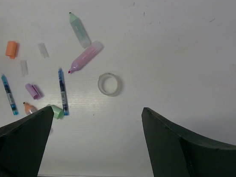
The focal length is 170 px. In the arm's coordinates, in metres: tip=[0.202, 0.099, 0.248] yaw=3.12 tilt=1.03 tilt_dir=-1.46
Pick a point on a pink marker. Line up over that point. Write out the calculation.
Pink marker: at (86, 56)
Spot straight below the gripper: (124, 113)
Offset right in the image ≈ -0.086 m
Offset up in the image ≈ 0.131 m
Image right, in the arm's axes = (cos(yaw), sin(yaw)) = (cos(3.12), sin(3.12)) = (-1.000, 0.022)
Image up, in the arm's axes = (-sin(yaw), cos(yaw)) = (-0.022, -1.000)
Move = offset right * image right + offset up * image up = -0.086 * (-1.000, 0.022) + 0.131 * (-0.022, -1.000) = (0.083, -0.133) m
New position = tip + move = (0.202, 0.099) + (0.083, -0.133) = (0.285, -0.034) m
Length of the move = sqrt(0.083^2 + (-0.133)^2) = 0.157 m
Lined up already (within 0.02 m)? 0.157 >= 0.02, so no
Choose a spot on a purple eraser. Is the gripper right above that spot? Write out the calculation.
Purple eraser: at (33, 91)
Spot straight below the gripper: (124, 113)
Offset right in the image ≈ -0.217 m
Offset up in the image ≈ 0.051 m
Image right, in the arm's axes = (cos(yaw), sin(yaw)) = (cos(3.12), sin(3.12)) = (-1.000, 0.022)
Image up, in the arm's axes = (-sin(yaw), cos(yaw)) = (-0.022, -1.000)
Move = offset right * image right + offset up * image up = -0.217 * (-1.000, 0.022) + 0.051 * (-0.022, -1.000) = (0.216, -0.056) m
New position = tip + move = (0.202, 0.099) + (0.216, -0.056) = (0.418, 0.043) m
Length of the move = sqrt(0.216^2 + (-0.056)^2) = 0.223 m
Lined up (within 0.02 m)? 0.223 >= 0.02, so no
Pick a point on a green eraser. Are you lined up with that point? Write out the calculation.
Green eraser: at (57, 111)
Spot straight below the gripper: (124, 113)
Offset right in the image ≈ -0.154 m
Offset up in the image ≈ 0.002 m
Image right, in the arm's axes = (cos(yaw), sin(yaw)) = (cos(3.12), sin(3.12)) = (-1.000, 0.022)
Image up, in the arm's axes = (-sin(yaw), cos(yaw)) = (-0.022, -1.000)
Move = offset right * image right + offset up * image up = -0.154 * (-1.000, 0.022) + 0.002 * (-0.022, -1.000) = (0.154, -0.005) m
New position = tip + move = (0.202, 0.099) + (0.154, -0.005) = (0.356, 0.094) m
Length of the move = sqrt(0.154^2 + (-0.005)^2) = 0.154 m
Lined up (within 0.02 m)? 0.154 >= 0.02, so no
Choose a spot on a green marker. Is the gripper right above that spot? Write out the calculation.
Green marker: at (78, 29)
Spot straight below the gripper: (124, 113)
Offset right in the image ≈ -0.108 m
Offset up in the image ≈ 0.203 m
Image right, in the arm's axes = (cos(yaw), sin(yaw)) = (cos(3.12), sin(3.12)) = (-1.000, 0.022)
Image up, in the arm's axes = (-sin(yaw), cos(yaw)) = (-0.022, -1.000)
Move = offset right * image right + offset up * image up = -0.108 * (-1.000, 0.022) + 0.203 * (-0.022, -1.000) = (0.104, -0.205) m
New position = tip + move = (0.202, 0.099) + (0.104, -0.205) = (0.306, -0.106) m
Length of the move = sqrt(0.104^2 + (-0.205)^2) = 0.230 m
Lined up (within 0.02 m)? 0.230 >= 0.02, so no
